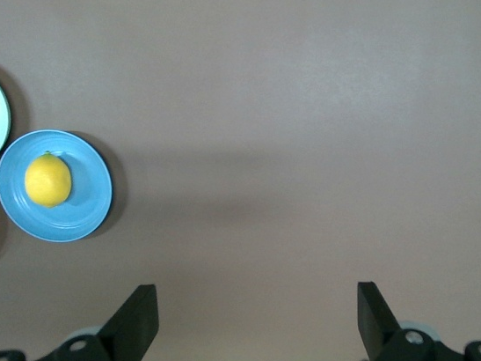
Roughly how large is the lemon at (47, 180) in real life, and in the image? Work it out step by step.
Actual span ≈ 8.1 cm
Endpoints: (34, 160), (62, 202)
Apparent span = √((62 − 34)² + (202 − 160)²) = 50 px
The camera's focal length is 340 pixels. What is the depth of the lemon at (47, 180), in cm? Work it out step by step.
Distance from the camera = focal length × actual span / apparent span = 340 × 8.1 / 50 = 55.1 cm
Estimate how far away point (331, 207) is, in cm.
60.7
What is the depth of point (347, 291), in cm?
63.1
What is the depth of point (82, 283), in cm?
63.6
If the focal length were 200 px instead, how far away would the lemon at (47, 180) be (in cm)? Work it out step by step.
Distance from the camera = focal length × actual span / apparent span = 200 × 8.1 / 50 = 32.4 cm
